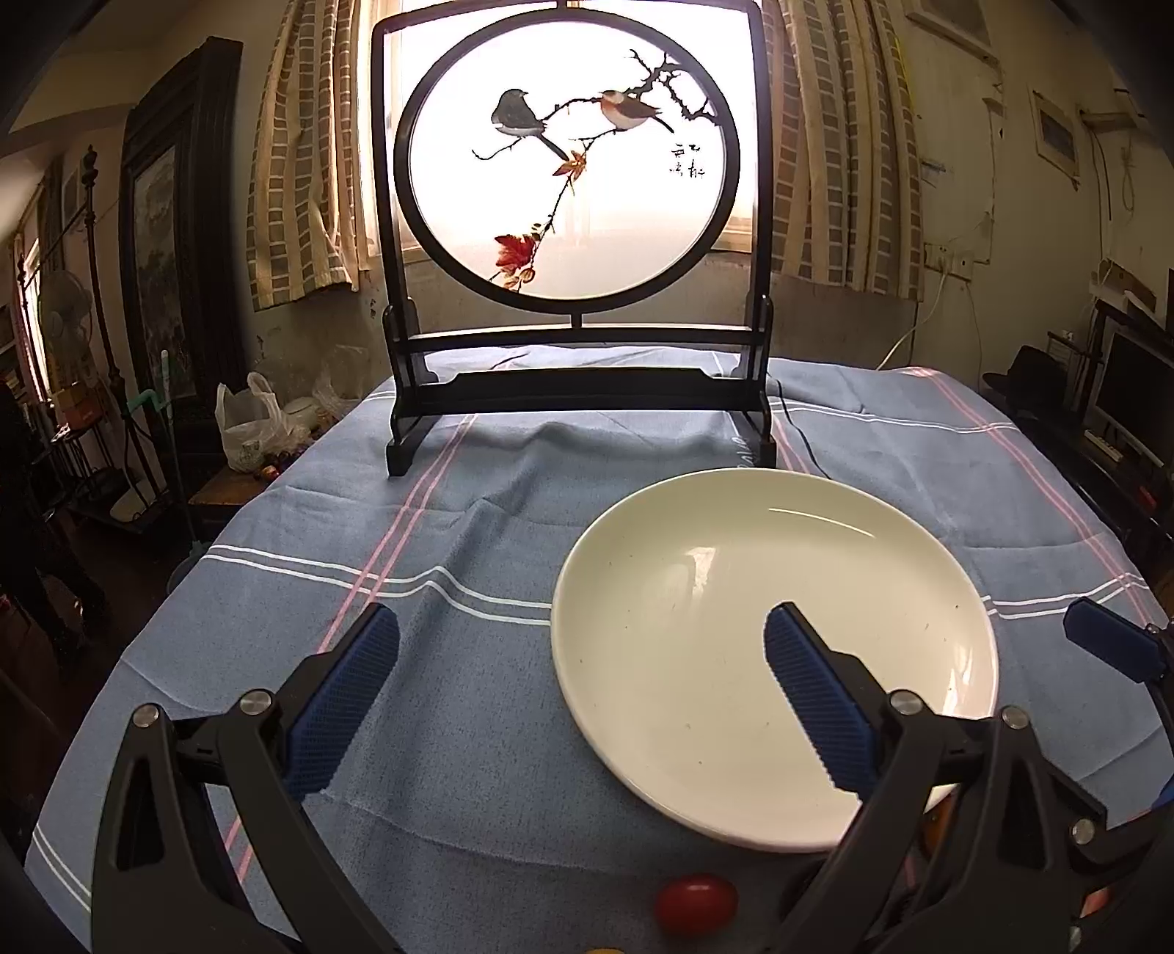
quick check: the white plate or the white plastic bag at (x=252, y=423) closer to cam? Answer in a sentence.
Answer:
Of the white plate and the white plastic bag at (x=252, y=423), the camera is closer to the white plate.
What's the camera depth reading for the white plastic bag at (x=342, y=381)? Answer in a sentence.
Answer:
From the viewpoint of this photo, the white plastic bag at (x=342, y=381) is 45 inches away.
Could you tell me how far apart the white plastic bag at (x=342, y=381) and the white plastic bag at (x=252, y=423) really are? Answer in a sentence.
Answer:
The white plastic bag at (x=252, y=423) lies at a distance from the white plastic bag at (x=342, y=381) of about 12 inches.
